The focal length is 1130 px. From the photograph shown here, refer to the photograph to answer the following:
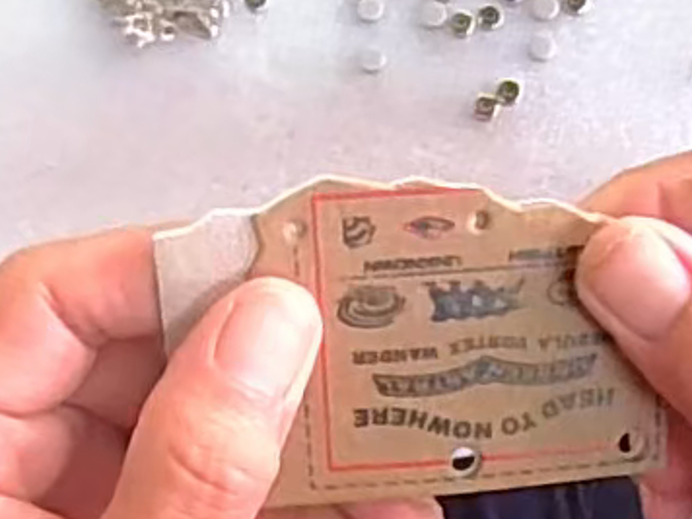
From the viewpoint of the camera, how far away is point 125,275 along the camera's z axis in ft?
0.601

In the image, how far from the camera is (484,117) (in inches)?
11.66

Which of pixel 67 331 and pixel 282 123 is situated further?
pixel 282 123

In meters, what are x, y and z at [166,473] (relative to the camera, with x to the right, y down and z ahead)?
(-0.027, 0.032, 0.169)

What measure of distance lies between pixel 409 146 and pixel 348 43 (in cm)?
3.3

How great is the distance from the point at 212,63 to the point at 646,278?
6.48 inches

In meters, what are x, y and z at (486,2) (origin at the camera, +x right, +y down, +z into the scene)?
(0.037, -0.067, 0.301)

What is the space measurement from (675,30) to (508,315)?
0.140m

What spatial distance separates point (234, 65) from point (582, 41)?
0.092m

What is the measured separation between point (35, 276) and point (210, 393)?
0.111 ft

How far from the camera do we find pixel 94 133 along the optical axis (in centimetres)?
31.1

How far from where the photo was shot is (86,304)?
0.599ft

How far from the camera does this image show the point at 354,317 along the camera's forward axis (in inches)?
7.38

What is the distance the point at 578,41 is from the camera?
0.298 metres

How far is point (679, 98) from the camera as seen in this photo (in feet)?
0.960

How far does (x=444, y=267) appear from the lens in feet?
0.611

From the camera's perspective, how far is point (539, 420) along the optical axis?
194 mm

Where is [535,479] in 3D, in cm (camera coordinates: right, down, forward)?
(3.3, 3.9, 19.6)

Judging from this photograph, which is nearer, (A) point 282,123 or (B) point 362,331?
(B) point 362,331

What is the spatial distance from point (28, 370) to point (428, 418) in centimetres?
6.6

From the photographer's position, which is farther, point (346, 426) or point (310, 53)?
point (310, 53)
